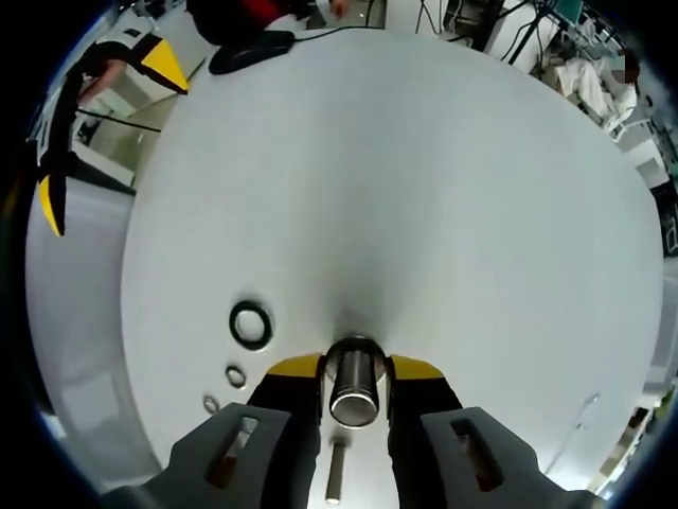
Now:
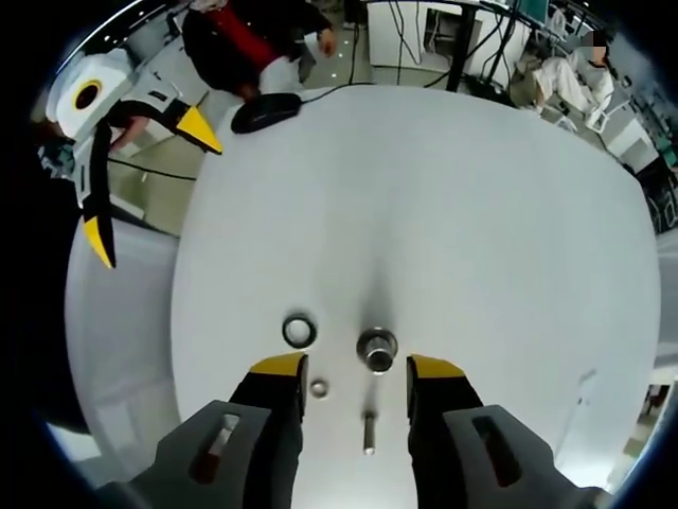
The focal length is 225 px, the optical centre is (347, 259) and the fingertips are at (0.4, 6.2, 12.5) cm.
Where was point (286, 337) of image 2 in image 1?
[234, 331]
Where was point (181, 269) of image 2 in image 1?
[133, 237]
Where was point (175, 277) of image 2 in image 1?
[126, 246]
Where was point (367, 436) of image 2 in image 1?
[332, 475]
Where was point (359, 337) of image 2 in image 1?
[332, 344]
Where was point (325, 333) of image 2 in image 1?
[285, 332]
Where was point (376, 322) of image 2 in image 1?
[355, 326]
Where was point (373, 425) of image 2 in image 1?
[342, 458]
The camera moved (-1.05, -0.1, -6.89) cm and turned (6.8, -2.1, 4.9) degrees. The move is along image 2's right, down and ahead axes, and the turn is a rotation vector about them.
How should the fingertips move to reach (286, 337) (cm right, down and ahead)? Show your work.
Same point in image 1: (234, 331)
Lens distortion: too large to triangulate
Depth ≈ 20.7 cm
Right of the camera ≈ -6.0 cm
Down from the camera ≈ 7.7 cm
Offset = (right, down, depth) − fingertips = (-6.0, 7.7, 20.7) − (0.4, 6.2, 12.5) = (-6.4, 1.5, 8.2) cm
Between the fingers? no
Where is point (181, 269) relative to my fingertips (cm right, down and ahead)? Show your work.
Same point in image 1: (133, 237)
Lens distortion: too large to triangulate
Depth ≈ 24.0 cm
Right of the camera ≈ -22.1 cm
Down from the camera ≈ 1.4 cm
Offset = (right, down, depth) − fingertips = (-22.1, 1.4, 24.0) − (0.4, 6.2, 12.5) = (-22.5, -4.8, 11.5) cm
Between the fingers? no
